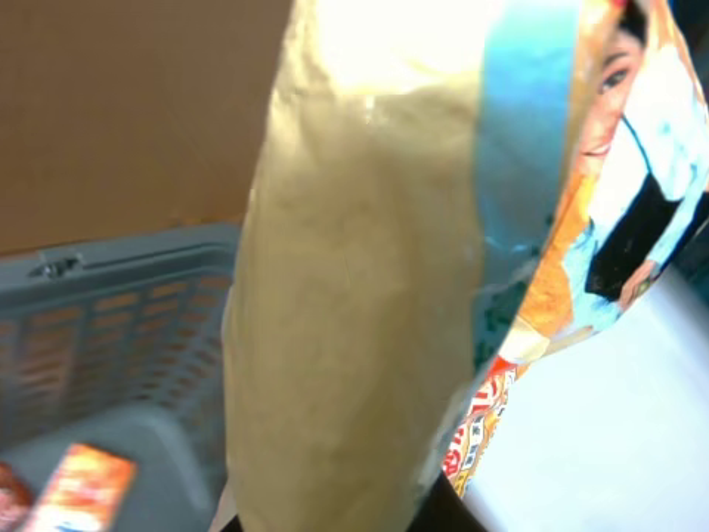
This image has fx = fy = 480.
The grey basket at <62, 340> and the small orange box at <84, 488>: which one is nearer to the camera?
The grey basket
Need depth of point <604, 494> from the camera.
22.2 in
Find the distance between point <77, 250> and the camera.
10.4 in
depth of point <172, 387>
17.9 in
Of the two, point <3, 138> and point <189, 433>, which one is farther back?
Point <189, 433>
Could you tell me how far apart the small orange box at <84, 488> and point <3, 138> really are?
12.0 in
